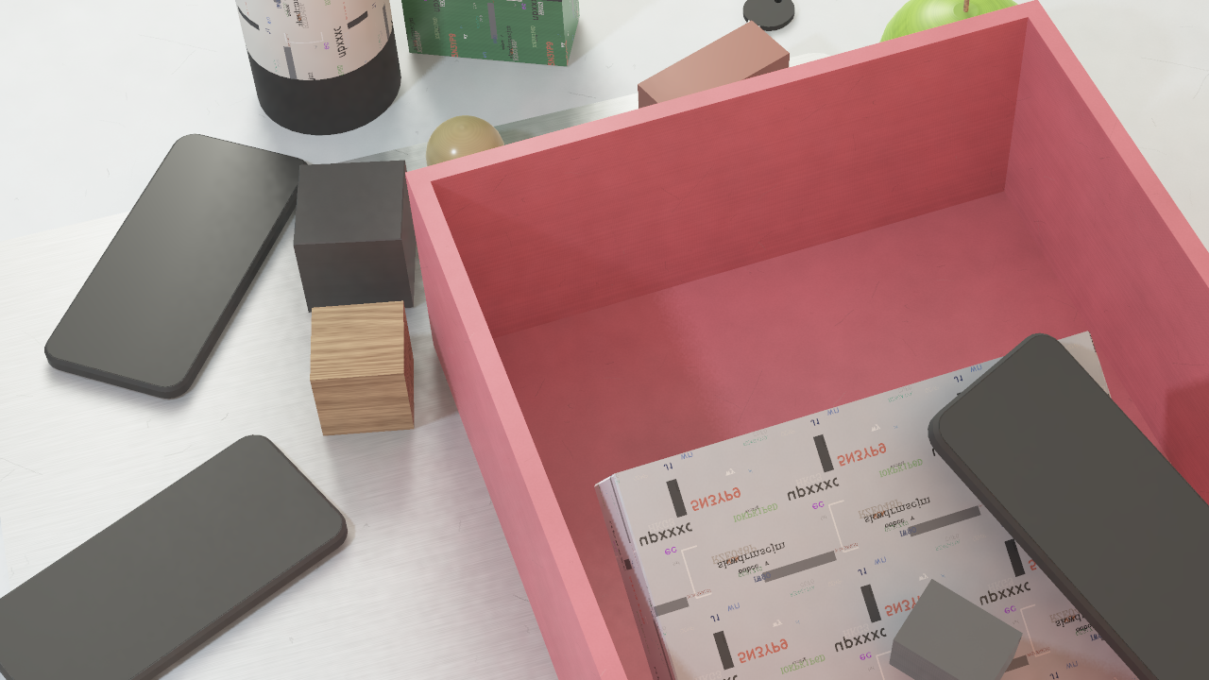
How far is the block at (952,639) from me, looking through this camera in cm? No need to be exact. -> 84 cm
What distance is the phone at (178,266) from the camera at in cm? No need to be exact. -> 111 cm
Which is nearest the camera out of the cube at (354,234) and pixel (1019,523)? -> Pixel (1019,523)
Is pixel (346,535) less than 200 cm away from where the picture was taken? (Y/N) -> Y
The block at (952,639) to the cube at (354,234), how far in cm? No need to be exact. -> 37 cm
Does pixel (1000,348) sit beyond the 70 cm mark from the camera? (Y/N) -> Y
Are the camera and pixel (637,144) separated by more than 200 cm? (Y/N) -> N
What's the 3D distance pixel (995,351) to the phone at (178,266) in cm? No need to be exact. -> 39 cm
